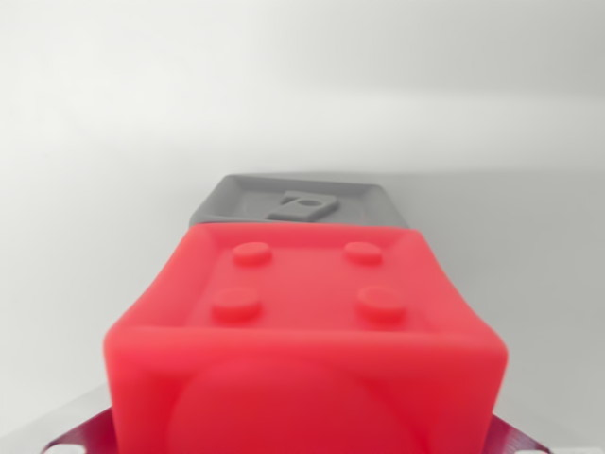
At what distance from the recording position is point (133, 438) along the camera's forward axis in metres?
0.072

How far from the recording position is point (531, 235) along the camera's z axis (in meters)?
0.169

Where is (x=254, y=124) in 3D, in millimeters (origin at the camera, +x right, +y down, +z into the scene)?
(-18, -34, 158)

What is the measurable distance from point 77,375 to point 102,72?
0.113 meters

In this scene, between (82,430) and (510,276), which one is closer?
(82,430)

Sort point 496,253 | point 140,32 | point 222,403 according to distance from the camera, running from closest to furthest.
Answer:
point 222,403, point 140,32, point 496,253

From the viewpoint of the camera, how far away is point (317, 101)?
15.6 cm

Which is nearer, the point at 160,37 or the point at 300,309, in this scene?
the point at 300,309

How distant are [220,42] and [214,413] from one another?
11.9 cm

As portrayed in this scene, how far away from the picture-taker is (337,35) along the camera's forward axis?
150 millimetres

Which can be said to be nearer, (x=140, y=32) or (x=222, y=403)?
(x=222, y=403)

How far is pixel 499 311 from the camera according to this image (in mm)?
178

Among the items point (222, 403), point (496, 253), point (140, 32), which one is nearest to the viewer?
point (222, 403)

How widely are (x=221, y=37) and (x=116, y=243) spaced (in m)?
0.079

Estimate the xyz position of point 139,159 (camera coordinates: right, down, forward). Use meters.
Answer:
(-0.057, -0.023, 0.161)

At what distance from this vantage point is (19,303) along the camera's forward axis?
0.575 feet

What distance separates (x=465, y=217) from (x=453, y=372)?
0.107 m

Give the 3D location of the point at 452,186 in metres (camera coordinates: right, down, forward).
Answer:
(0.049, -0.014, 0.164)

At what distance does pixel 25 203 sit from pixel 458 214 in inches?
5.85

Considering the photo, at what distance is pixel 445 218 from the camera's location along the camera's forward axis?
16.7 centimetres

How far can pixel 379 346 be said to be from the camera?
0.218ft

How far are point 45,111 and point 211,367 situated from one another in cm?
12.9

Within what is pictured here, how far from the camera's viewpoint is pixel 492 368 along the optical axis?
6.9cm
